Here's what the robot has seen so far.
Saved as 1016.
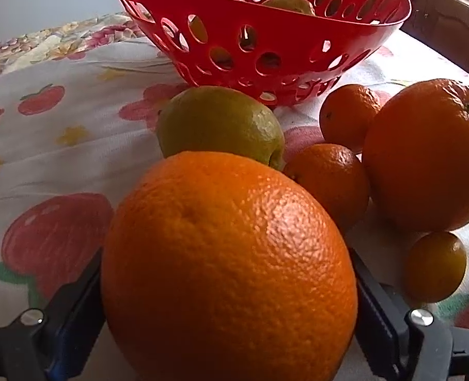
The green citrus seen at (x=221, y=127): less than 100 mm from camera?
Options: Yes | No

No

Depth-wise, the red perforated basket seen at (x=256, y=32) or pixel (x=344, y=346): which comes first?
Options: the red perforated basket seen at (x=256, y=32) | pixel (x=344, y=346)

pixel (x=344, y=346)

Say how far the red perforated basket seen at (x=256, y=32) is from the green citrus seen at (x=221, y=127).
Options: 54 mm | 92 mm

54 mm

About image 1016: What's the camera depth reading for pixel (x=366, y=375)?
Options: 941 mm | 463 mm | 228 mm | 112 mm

112 mm

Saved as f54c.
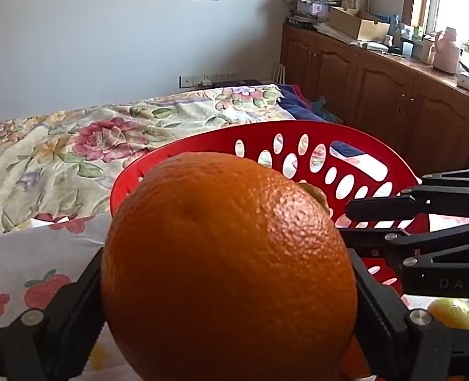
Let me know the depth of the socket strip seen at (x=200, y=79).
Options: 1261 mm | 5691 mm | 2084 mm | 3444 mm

2084 mm

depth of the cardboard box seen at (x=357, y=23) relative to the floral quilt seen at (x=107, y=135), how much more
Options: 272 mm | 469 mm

469 mm

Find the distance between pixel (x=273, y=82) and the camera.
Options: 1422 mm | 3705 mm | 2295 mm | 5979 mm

2295 mm

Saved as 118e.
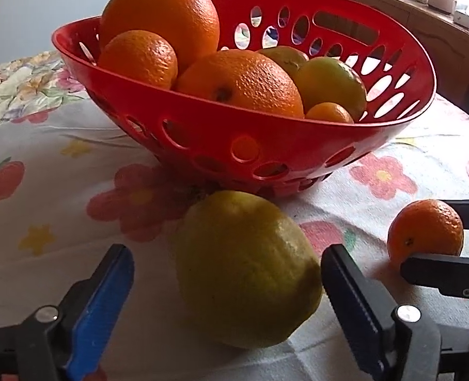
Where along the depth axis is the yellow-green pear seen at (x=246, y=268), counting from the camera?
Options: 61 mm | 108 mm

108 mm

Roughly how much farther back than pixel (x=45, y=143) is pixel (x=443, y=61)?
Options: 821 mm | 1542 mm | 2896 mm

821 mm

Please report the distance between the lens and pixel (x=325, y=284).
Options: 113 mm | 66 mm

113 mm

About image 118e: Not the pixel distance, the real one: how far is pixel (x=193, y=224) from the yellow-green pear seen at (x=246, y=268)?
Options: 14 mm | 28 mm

28 mm

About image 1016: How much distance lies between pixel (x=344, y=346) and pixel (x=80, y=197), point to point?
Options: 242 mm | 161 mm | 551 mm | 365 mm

161 mm

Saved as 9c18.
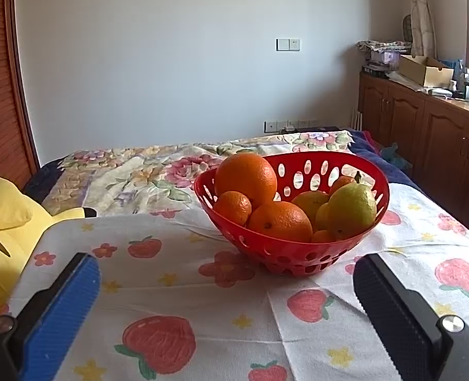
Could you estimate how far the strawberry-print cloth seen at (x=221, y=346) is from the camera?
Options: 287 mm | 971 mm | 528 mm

287 mm

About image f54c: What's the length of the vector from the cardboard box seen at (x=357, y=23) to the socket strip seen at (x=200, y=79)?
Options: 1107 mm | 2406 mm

1107 mm

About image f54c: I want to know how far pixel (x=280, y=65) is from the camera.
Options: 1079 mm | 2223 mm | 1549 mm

2223 mm

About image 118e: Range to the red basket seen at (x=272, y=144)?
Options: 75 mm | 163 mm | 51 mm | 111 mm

111 mm

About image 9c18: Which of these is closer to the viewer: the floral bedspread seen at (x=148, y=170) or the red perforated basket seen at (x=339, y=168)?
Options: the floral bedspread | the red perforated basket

the red perforated basket

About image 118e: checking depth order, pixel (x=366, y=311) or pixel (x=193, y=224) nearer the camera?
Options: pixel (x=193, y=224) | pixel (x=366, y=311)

pixel (x=366, y=311)

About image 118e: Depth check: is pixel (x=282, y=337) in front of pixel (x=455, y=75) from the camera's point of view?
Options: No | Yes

Yes

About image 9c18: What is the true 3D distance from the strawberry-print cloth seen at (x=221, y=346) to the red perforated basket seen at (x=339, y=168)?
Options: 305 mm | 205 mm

305 mm

